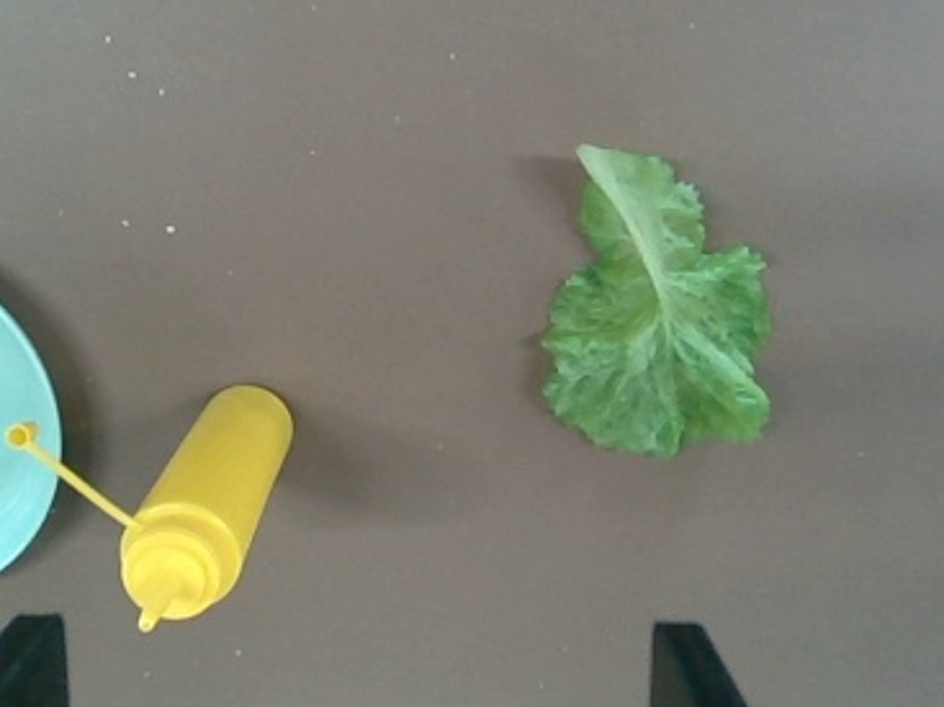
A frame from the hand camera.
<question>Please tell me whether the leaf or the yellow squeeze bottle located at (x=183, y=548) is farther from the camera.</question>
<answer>leaf</answer>
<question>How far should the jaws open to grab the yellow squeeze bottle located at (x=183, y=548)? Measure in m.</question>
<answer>0.047</answer>
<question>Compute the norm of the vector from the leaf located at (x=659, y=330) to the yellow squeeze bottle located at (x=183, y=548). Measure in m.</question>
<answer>0.244</answer>
